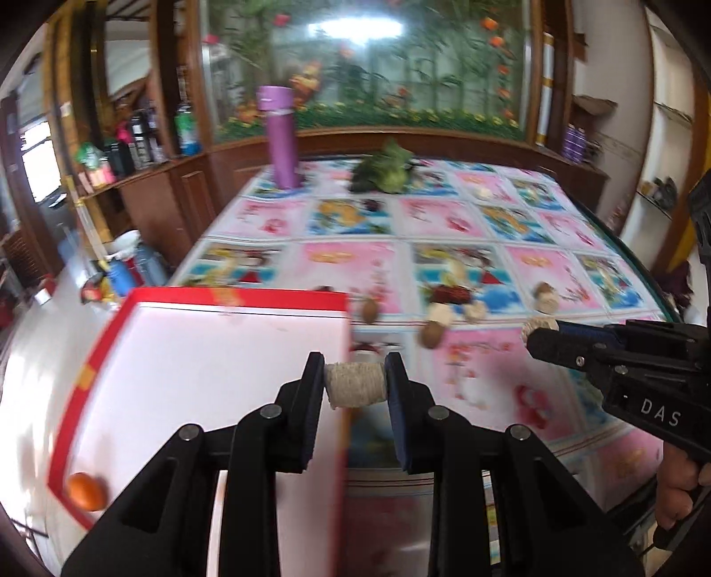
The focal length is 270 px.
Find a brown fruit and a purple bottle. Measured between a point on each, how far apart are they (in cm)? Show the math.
Brown fruit: at (433, 331), depth ≈ 22.4 cm
Purple bottle: at (275, 100), depth ≈ 39.9 cm
Gap in the image plane ≈ 44.0 cm
Depth gap = 39.9 − 22.4 = 17.5 cm
Total distance = √(gap in the image plane² + depth gap²) = √(44.0² + 17.5²) = 47.4 cm
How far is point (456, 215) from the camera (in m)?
0.418
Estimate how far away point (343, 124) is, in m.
1.175
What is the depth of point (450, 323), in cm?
25.5
